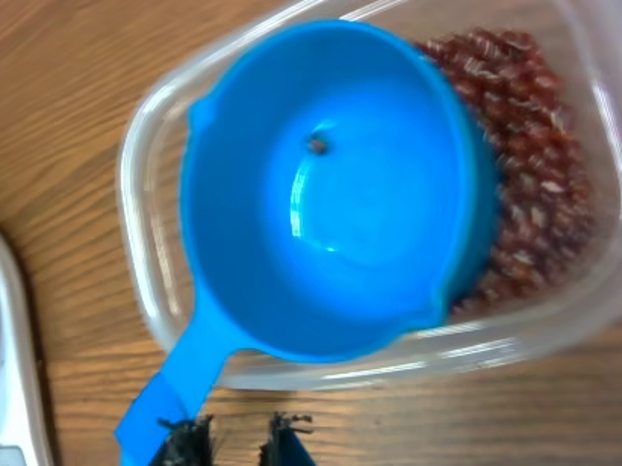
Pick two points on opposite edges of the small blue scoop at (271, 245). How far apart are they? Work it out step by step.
True size ≈ 8.6 cm
Opposite edges: (198, 102), (331, 361)
Size in pixels = sqrt((331 - 198)^2 + (361 - 102)^2) = 291 px
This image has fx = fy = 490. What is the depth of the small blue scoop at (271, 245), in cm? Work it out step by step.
Depth = focal length * true size / size in pixels = 490 * 8.6 / 291 = 14.5 cm
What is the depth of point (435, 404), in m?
0.204
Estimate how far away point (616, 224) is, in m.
0.129
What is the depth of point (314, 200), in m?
0.167
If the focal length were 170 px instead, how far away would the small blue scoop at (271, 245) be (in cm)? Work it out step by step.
Depth = focal length * true size / size in pixels = 170 * 8.6 / 291 = 5.0 cm
